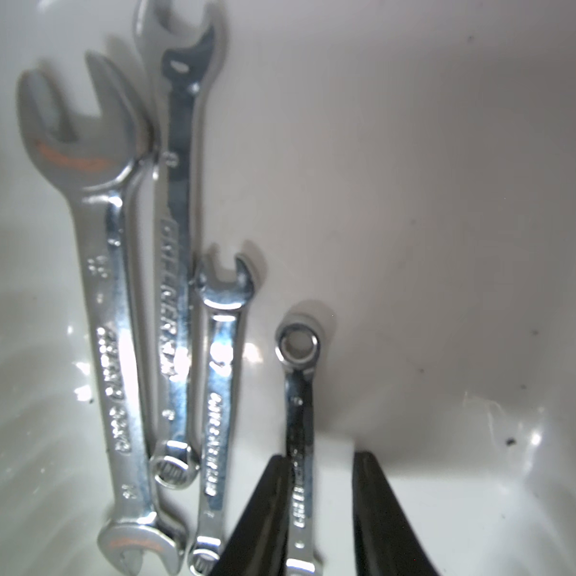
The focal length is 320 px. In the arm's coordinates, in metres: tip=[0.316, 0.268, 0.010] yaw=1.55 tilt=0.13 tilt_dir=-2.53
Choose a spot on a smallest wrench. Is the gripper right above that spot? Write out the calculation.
Smallest wrench: pixel (298, 399)
Spot straight below the gripper: (316, 471)
Gap right in the picture ≈ -0.005 m
Gap up in the picture ≈ 0.026 m
Picture right, in the arm's axes = (cos(yaw), sin(yaw)) = (cos(1.55), sin(1.55)) = (0.021, 1.000)
Picture up, in the arm's axes = (-sin(yaw), cos(yaw)) = (-1.000, 0.021)
Move = gap right × picture right + gap up × picture up = -0.005 × (0.021, 1.000) + 0.026 × (-1.000, 0.021) = (-0.026, -0.004) m
Goal = tip + move = (0.316, 0.268) + (-0.026, -0.004) = (0.290, 0.264) m
Length of the move = √((-0.026)² + (-0.004)²) = 0.026 m
Lined up (within 0.02 m)? 0.026 ≥ 0.02, so no
